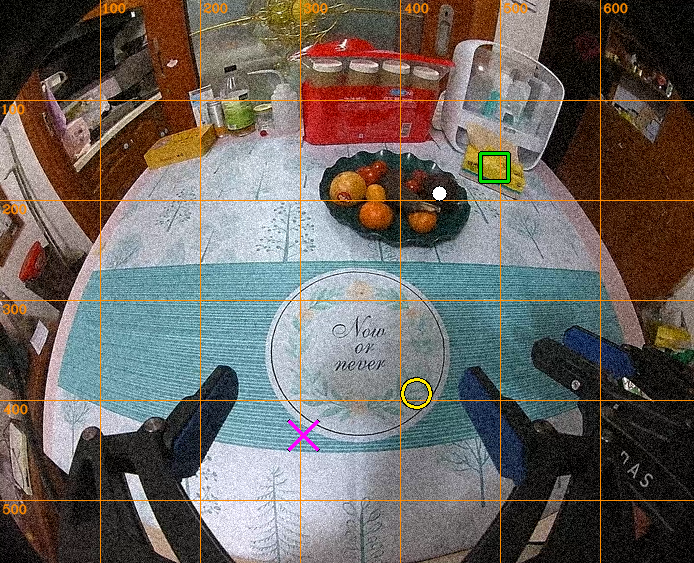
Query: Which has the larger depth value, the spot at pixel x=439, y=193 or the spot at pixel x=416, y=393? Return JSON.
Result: {"estimate": "spot at pixel x=439, y=193"}
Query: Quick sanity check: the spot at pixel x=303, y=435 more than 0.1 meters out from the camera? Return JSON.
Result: {"estimate": true}
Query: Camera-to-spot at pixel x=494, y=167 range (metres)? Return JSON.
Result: {"estimate_m": 0.411}
